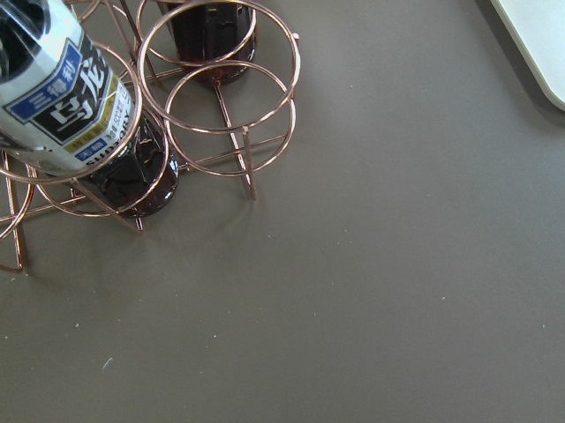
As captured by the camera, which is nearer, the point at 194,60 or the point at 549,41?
the point at 194,60

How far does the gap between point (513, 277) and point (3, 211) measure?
391mm

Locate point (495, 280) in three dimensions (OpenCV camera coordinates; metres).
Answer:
(0.160, 0.050, 0.309)

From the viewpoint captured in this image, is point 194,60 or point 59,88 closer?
point 59,88

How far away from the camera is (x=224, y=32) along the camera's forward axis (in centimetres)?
29.1

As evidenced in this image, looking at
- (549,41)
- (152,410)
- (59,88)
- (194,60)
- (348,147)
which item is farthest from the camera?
(549,41)

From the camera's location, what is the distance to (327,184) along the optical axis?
12.93 inches

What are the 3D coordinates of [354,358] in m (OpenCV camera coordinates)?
(0.051, 0.102, 0.291)

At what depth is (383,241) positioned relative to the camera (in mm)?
316

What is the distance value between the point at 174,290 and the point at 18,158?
146mm

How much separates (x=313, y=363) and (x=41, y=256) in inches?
8.44

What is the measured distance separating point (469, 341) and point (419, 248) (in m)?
0.075

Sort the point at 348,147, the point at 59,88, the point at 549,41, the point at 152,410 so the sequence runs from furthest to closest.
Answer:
1. the point at 549,41
2. the point at 348,147
3. the point at 152,410
4. the point at 59,88

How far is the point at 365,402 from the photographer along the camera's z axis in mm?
282

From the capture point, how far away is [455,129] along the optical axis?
0.346 metres

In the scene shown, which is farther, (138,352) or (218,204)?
(218,204)

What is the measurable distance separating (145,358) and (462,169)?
0.282 m

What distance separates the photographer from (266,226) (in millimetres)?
317

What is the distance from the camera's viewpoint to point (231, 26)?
290 millimetres

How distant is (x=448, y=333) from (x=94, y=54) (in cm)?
28.0

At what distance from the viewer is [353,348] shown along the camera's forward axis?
0.292 meters

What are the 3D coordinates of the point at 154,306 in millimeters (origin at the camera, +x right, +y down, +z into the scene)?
(-92, 67, 297)

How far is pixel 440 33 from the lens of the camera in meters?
0.374
